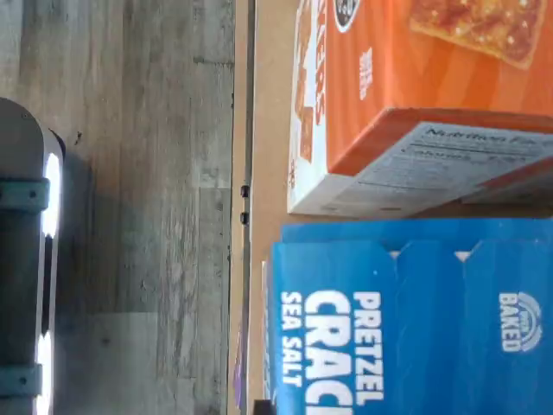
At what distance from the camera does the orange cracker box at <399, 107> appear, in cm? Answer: Somewhere near 13.2 cm.
